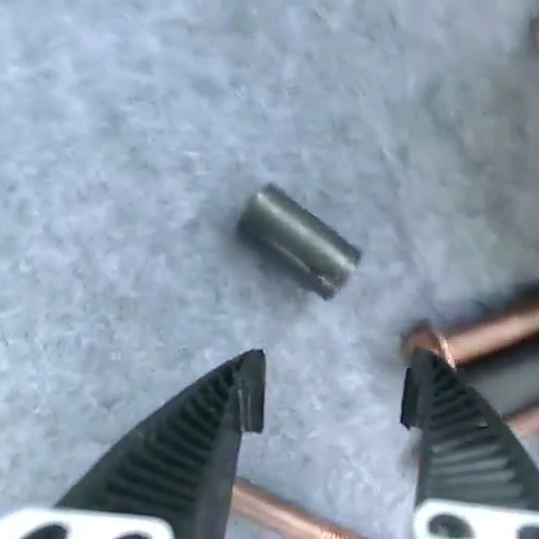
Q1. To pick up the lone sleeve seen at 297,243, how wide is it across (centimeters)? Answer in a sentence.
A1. To grasp the lone sleeve seen at 297,243, the gripper must open about 1.7cm.

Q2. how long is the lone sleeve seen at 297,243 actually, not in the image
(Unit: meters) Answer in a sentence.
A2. The true length of the lone sleeve seen at 297,243, not its pixel size, is 0.035m.

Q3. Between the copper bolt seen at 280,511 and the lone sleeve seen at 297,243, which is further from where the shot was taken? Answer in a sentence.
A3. In this photo, of the lone sleeve seen at 297,243 and the copper bolt seen at 280,511, the more distant one is the copper bolt.

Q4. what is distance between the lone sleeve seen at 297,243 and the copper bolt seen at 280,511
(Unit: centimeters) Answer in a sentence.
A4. The direct distance between the lone sleeve seen at 297,243 and the copper bolt seen at 280,511 works out to 8.7cm.

